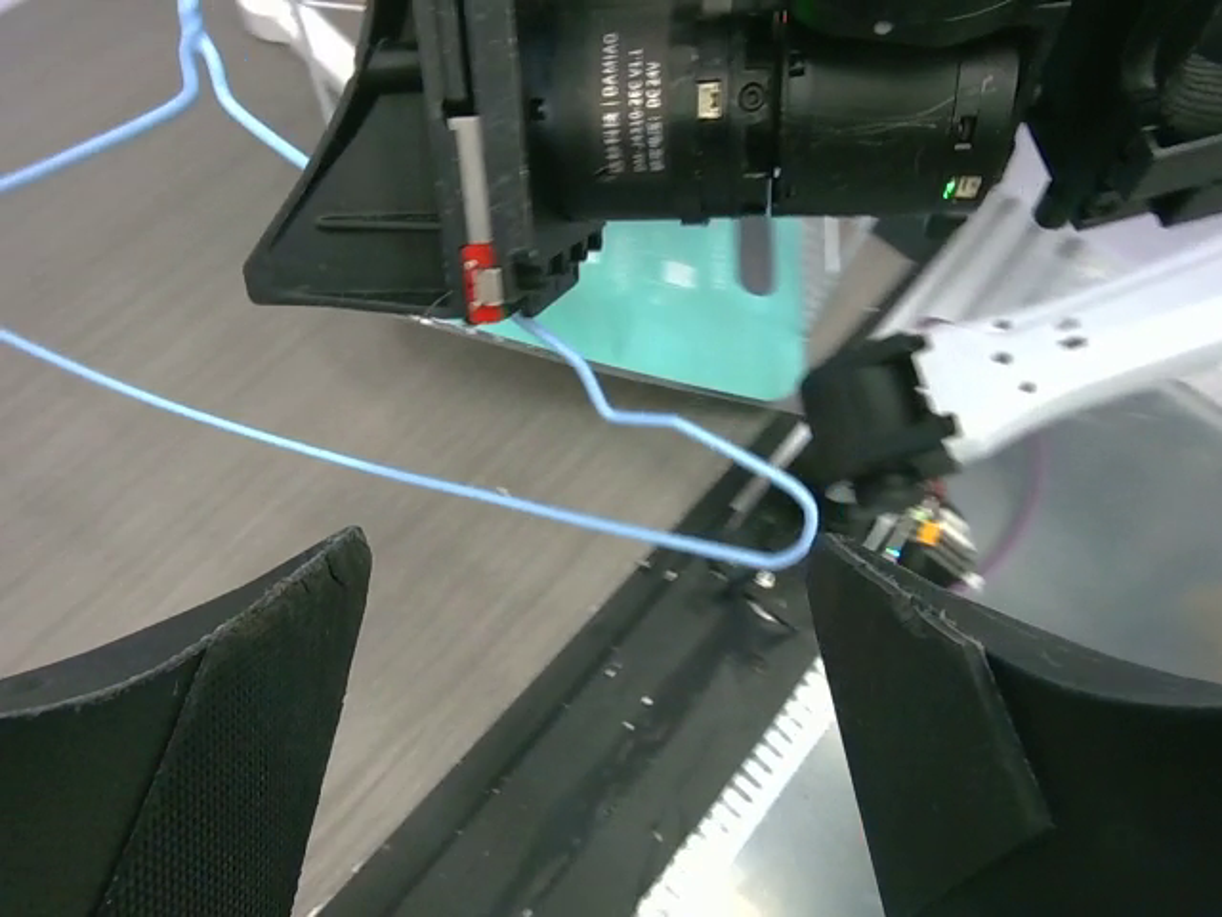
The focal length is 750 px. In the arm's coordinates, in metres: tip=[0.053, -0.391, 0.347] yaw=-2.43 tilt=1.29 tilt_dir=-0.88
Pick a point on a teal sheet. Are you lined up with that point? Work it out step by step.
Teal sheet: at (659, 310)
Where the gripper would land, going straight down: (555, 713)
Offset right in the image ~ 0.062 m
Offset up in the image ~ 0.256 m
Image right, in the arm's axes = (cos(yaw), sin(yaw)) = (cos(-2.43), sin(-2.43)) = (-0.757, -0.653)
Image up, in the arm's axes = (-sin(yaw), cos(yaw)) = (0.653, -0.757)
Move = offset right * image right + offset up * image up = 0.062 * (-0.757, -0.653) + 0.256 * (0.653, -0.757) = (0.120, -0.234) m
Target = tip + move = (0.053, -0.391) + (0.120, -0.234) = (0.173, -0.625) m
Distance to move = sqrt(0.120**2 + (-0.234)**2) = 0.263 m
Lined up (within 0.02 m)? 0.263 >= 0.02, so no
